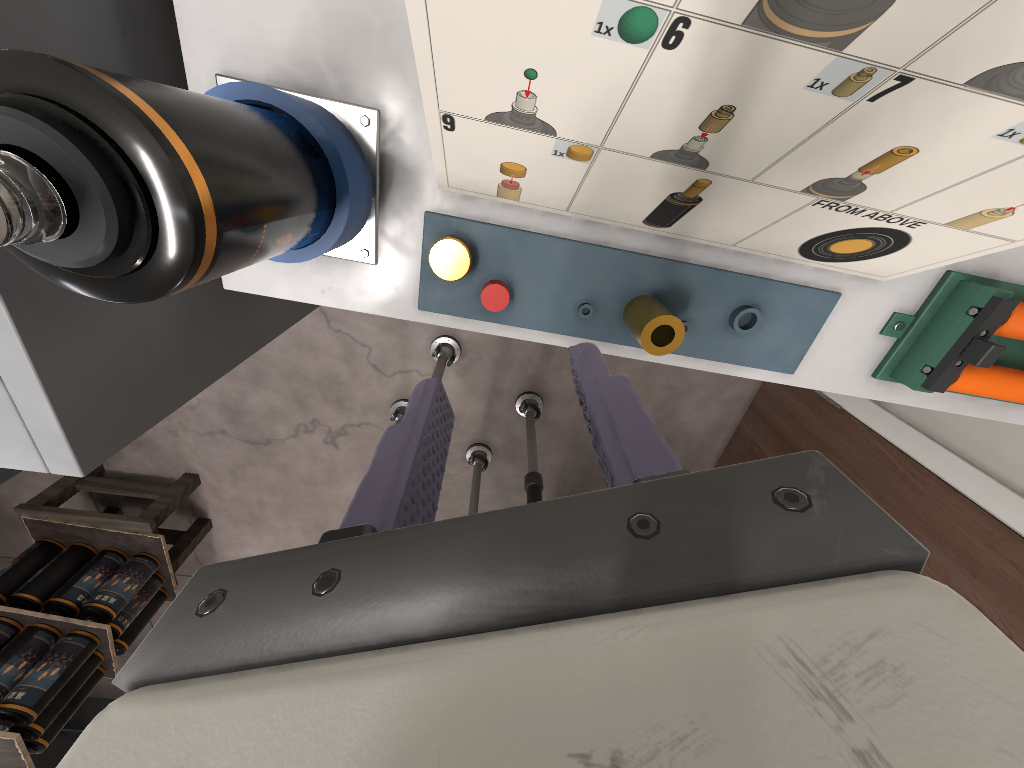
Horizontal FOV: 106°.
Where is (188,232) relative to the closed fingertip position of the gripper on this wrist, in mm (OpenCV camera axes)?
(-130, -61, 3)

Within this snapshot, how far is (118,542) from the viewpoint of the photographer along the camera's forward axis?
1.28 m

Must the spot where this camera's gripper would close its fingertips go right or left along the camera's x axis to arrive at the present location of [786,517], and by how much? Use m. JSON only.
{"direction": "right", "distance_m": 0.038}

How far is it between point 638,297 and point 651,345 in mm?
60

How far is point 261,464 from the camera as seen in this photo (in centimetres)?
144.8

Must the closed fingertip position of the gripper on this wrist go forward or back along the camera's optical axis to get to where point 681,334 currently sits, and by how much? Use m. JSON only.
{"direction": "forward", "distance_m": 0.173}

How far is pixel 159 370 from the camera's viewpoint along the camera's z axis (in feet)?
1.16

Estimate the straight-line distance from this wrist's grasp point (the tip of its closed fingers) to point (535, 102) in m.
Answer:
0.17

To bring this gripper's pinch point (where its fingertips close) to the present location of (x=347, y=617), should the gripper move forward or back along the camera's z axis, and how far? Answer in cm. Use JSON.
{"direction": "back", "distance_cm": 9.7}

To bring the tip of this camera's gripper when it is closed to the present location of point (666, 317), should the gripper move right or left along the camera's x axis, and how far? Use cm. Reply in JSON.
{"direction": "right", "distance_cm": 12.9}

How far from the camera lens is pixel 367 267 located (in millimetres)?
359

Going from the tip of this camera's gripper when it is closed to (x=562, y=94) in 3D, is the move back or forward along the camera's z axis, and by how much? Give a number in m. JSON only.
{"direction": "forward", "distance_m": 0.050}

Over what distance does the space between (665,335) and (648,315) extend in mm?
36

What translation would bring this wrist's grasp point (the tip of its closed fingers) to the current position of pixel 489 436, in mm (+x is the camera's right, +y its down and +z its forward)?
(-80, 190, 1242)

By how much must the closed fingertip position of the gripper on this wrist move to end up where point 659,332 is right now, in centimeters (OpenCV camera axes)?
(13.9, -4.8, 20.9)

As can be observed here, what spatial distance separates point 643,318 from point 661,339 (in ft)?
0.12

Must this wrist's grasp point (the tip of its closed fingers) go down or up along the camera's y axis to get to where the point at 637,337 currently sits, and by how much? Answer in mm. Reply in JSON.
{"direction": "up", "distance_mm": 40}

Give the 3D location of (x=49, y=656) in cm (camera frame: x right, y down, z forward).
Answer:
(-125.1, 73.7, 104.4)

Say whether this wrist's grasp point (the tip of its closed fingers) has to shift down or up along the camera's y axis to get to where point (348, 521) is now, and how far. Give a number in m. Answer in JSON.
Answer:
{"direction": "down", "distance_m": 0.033}

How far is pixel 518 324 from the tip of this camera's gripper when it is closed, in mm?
237
